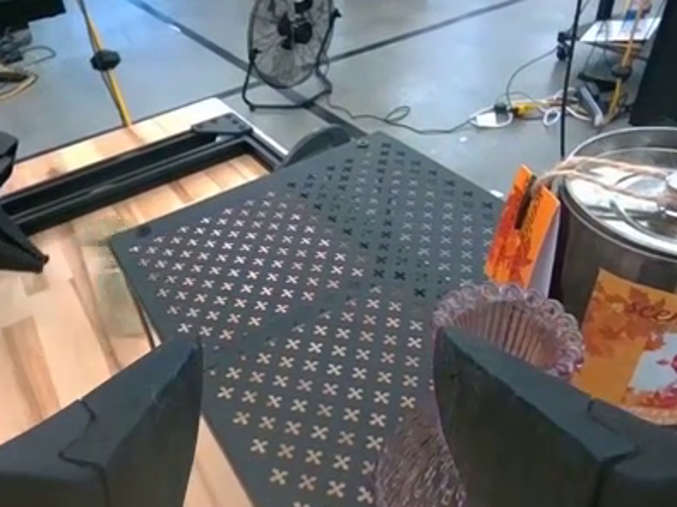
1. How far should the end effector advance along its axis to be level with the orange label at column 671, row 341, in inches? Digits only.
2.3
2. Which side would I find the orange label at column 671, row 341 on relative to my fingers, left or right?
right
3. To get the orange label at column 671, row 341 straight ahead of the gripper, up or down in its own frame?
down
